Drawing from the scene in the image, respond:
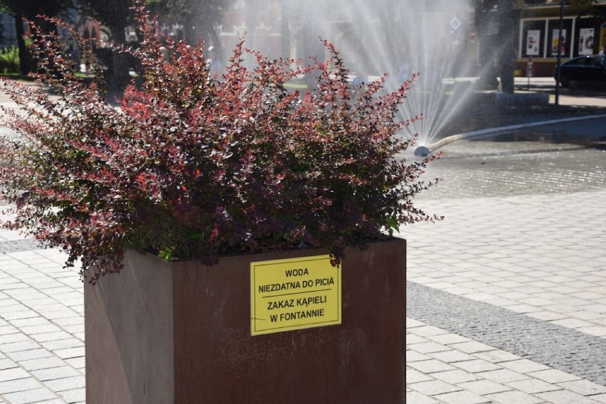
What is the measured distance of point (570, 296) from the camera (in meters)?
11.0

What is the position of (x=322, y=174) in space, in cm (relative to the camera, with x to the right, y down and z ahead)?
(8, -11, 586)

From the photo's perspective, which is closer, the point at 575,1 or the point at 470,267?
the point at 470,267

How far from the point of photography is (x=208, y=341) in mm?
5435

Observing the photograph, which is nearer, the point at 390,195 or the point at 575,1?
the point at 390,195

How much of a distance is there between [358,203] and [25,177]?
1417 millimetres

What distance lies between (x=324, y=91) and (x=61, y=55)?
1238mm

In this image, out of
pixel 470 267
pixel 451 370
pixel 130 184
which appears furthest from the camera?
pixel 470 267

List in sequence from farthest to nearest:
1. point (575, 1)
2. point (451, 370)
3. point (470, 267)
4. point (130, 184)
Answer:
1. point (575, 1)
2. point (470, 267)
3. point (451, 370)
4. point (130, 184)

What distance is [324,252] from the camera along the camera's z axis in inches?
228

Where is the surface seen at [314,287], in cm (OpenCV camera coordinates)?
(4, 33, 580)

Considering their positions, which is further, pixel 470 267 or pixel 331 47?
pixel 470 267

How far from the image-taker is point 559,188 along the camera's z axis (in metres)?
20.0

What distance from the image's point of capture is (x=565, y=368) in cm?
841

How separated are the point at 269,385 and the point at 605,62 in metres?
59.4

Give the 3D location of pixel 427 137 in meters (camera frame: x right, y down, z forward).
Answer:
(2.53, -1.31, 30.72)

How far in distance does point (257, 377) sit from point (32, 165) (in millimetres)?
1423

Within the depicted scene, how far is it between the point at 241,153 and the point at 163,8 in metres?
72.4

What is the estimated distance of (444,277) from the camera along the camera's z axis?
12037 millimetres

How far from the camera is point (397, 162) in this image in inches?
252

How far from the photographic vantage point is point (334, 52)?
6439mm

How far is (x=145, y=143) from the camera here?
18.7 ft

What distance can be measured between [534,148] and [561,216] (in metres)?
11.8
